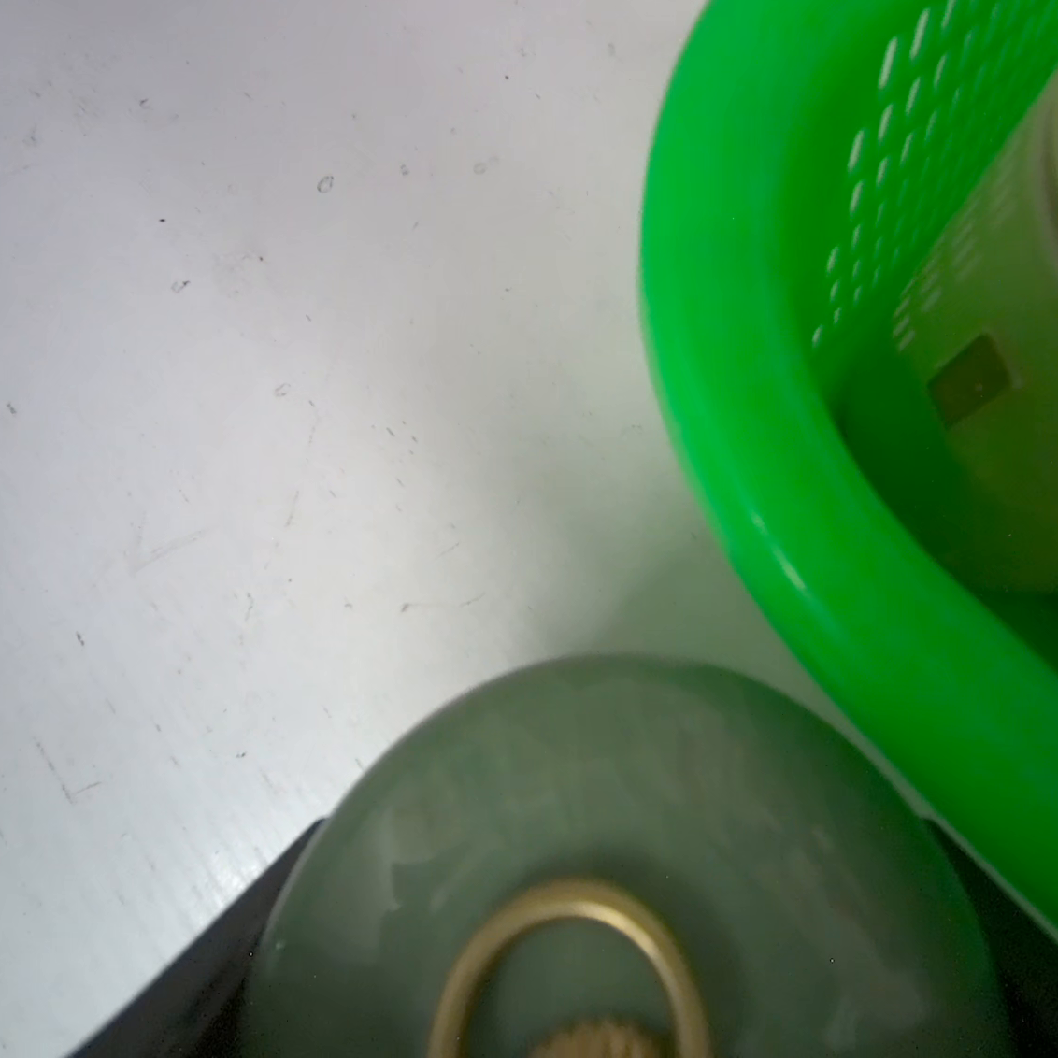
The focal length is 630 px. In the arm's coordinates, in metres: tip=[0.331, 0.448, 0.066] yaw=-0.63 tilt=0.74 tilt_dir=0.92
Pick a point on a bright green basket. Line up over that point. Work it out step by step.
Bright green basket: at (993, 736)
Going straight down, the gripper lands at: (621, 850)
Offset right in the image ≈ 0.032 m
Offset up in the image ≈ 0.019 m
Image right, in the arm's axes = (cos(yaw), sin(yaw)) = (cos(-0.63), sin(-0.63)) = (0.808, -0.589)
Image up, in the arm's axes = (-sin(yaw), cos(yaw)) = (0.589, 0.808)
Move = offset right · image right + offset up · image up = 0.032 · (0.808, -0.589) + 0.019 · (0.589, 0.808) = (0.037, -0.003) m
New position = tip + move = (0.331, 0.448) + (0.037, -0.003) = (0.368, 0.445) m
Distance to move = √(0.037² + (-0.003)²) = 0.037 m
Already lined up (within 0.02 m)? 0.037 ≥ 0.02, so no
